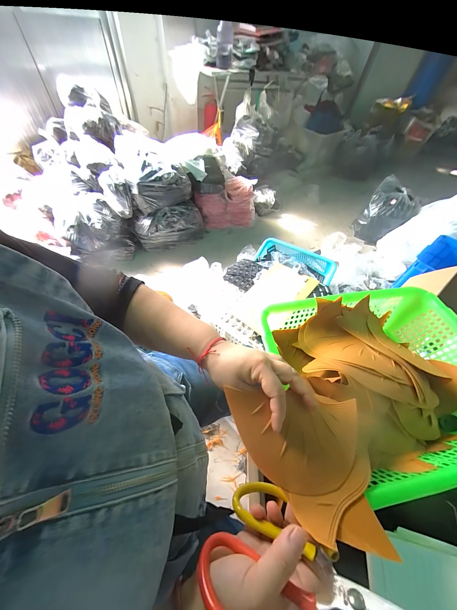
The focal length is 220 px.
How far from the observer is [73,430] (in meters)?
0.165

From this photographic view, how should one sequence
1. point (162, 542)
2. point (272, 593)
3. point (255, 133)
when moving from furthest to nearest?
1. point (255, 133)
2. point (162, 542)
3. point (272, 593)

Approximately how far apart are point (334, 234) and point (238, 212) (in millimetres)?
737

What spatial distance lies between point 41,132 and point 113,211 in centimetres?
94.5

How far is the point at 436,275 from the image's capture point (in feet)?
2.809

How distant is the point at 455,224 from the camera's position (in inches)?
44.95

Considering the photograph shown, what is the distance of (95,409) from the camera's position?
18.2cm

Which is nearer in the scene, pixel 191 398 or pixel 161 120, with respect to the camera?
pixel 191 398

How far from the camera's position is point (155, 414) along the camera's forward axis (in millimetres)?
234

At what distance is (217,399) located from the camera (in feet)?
1.588

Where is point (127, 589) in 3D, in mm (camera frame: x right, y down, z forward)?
(-74, 209, 159)

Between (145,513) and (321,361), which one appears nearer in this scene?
(145,513)

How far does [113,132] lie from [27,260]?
1.729 metres

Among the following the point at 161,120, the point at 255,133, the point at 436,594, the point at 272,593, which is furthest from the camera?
the point at 161,120

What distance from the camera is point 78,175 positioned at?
1.259m

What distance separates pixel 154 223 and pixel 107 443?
50.55 inches

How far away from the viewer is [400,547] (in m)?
0.253

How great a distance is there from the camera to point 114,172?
118.2cm

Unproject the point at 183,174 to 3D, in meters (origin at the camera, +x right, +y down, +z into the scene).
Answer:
(-0.256, -0.748, 1.237)

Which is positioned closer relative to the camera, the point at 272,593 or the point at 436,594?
the point at 272,593

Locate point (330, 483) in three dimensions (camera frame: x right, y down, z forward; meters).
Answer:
(0.113, 0.197, 0.239)

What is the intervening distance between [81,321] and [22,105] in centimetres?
272.2

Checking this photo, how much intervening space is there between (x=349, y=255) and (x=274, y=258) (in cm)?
64.9
